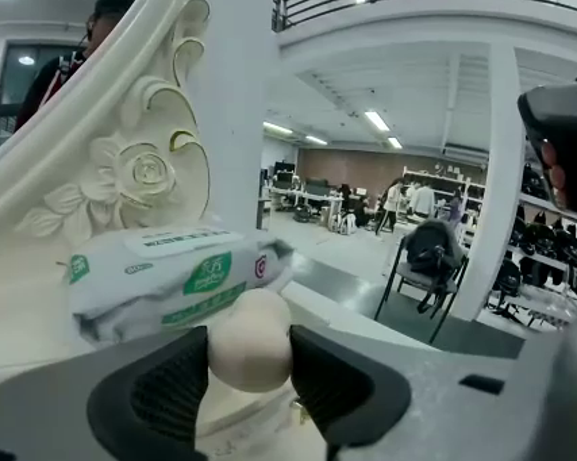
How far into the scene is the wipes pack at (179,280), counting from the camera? About 4.0 in.
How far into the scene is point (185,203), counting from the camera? About 8.8 in.
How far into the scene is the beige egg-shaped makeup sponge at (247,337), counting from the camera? About 3.2 in.
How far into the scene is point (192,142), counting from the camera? About 8.3 in.
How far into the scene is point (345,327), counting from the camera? About 10.8 in.
